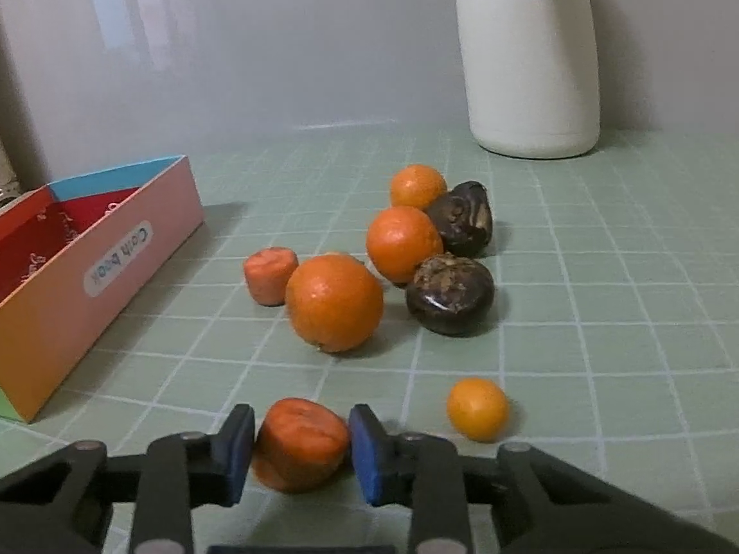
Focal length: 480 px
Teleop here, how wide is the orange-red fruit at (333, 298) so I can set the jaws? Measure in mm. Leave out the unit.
41
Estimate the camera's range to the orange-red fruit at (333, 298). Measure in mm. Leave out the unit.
190
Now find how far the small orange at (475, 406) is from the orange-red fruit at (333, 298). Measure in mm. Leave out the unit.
72
